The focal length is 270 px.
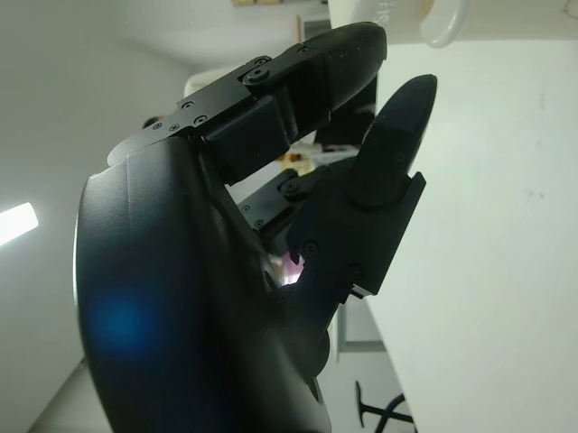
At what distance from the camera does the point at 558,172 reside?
0.196 metres

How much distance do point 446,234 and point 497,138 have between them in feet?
0.473

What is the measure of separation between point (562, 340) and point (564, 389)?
39 mm

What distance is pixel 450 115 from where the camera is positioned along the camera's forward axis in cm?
32.6

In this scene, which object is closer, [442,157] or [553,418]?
[553,418]

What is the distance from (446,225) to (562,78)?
0.208 meters

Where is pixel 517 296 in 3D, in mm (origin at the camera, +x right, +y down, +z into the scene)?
(220, 81, 248)

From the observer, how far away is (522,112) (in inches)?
8.74

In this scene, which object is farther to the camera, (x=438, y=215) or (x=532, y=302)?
(x=438, y=215)

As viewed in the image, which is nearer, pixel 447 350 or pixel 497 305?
pixel 497 305

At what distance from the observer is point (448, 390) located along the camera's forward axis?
37.7 centimetres

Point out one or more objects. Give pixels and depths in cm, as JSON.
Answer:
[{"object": "knob", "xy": [447, 23], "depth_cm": 11.6}]

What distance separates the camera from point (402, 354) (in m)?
0.558

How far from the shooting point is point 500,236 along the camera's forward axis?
26.4cm

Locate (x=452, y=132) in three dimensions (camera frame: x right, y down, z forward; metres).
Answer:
(0.206, -0.094, 0.323)

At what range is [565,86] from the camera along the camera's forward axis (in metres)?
0.181

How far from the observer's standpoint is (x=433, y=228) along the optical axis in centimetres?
39.2

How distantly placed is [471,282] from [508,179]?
0.133 m
